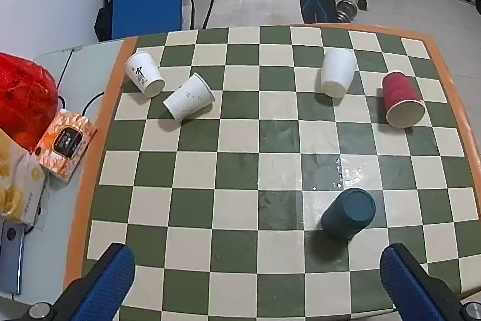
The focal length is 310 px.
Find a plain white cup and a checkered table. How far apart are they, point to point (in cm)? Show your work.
Plain white cup: at (338, 72), depth ≈ 60.9 cm
Checkered table: at (234, 267), depth ≈ 49.7 cm
Offset in the image plane ≈ 42.2 cm
Depth offset = 60.9 - 49.7 = 11.2 cm
Distance = √(offset in the image plane² + depth offset²) = √(42.2² + 11.2²) = 43.7 cm
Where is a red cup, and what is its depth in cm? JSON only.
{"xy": [401, 99], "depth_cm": 56.2}
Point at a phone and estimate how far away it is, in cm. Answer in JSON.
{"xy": [11, 262], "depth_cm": 47.0}
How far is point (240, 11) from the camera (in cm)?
124.7
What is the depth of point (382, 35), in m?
0.761
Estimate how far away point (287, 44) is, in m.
0.732
